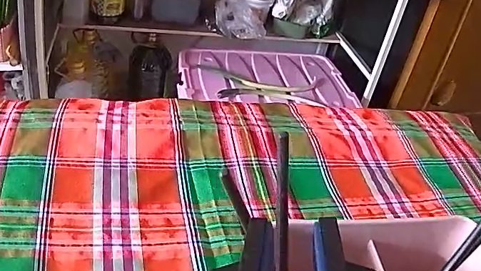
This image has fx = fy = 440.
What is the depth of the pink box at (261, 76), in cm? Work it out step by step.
True size ≈ 53.8 cm
Edges: (179, 73), (344, 80)
Size in the image = √((344 - 179)² + (80 - 73)²) = 165 px
Distance = focal length · true size / size in the image = 440 · 53.8 / 165 = 143.5 cm
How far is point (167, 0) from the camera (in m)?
1.318
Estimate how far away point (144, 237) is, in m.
0.359
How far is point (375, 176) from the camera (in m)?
0.509
